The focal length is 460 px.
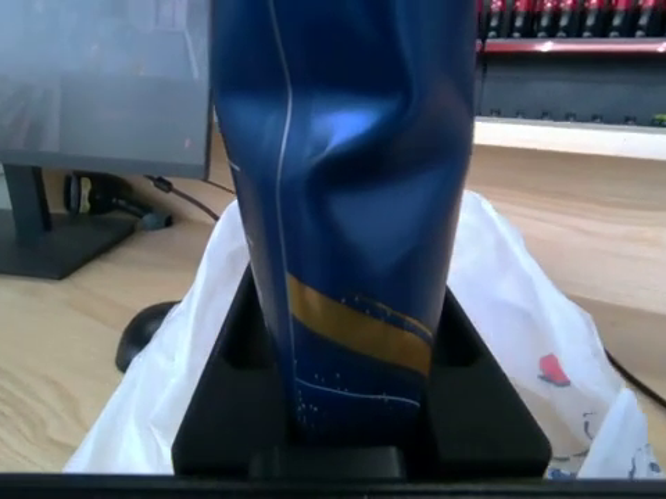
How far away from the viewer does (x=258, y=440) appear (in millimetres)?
66

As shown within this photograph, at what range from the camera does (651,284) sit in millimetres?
456

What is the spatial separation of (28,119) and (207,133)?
0.207 m

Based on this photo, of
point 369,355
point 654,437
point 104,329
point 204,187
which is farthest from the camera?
point 204,187

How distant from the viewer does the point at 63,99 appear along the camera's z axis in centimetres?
47.5

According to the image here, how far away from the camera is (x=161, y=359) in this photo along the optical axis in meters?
0.220

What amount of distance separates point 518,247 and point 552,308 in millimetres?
44

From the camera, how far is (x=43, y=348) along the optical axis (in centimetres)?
34.1

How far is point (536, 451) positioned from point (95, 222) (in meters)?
0.627

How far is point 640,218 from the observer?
1.448ft

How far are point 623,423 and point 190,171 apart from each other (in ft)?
1.354

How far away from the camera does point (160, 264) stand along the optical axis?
50.6 cm

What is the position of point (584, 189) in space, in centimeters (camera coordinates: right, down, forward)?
(23.7, -5.7, 44.6)

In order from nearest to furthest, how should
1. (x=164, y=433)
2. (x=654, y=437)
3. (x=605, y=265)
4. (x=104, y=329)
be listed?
(x=164, y=433) → (x=654, y=437) → (x=104, y=329) → (x=605, y=265)

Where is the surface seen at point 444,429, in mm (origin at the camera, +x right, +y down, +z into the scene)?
(17, 27, 69)

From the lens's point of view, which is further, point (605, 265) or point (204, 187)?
point (204, 187)

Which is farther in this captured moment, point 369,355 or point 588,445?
point 588,445

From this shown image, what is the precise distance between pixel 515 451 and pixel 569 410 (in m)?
0.255

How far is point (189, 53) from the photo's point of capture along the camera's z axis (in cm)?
46.1

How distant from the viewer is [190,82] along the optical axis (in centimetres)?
46.3

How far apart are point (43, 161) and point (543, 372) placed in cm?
52.0

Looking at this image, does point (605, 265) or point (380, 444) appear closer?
point (380, 444)

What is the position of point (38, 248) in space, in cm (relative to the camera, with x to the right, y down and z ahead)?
(-33.8, -0.1, 49.8)
